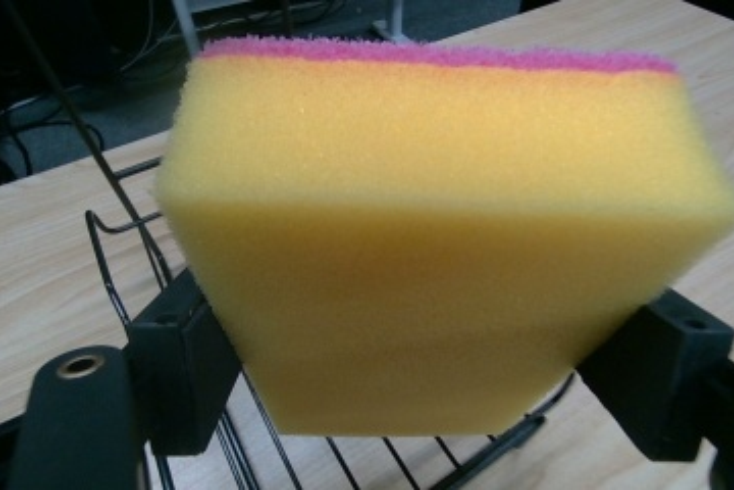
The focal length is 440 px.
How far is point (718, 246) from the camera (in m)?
0.265
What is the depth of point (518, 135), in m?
0.048
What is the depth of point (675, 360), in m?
0.066
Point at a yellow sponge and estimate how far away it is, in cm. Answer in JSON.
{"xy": [439, 246], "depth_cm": 5.0}
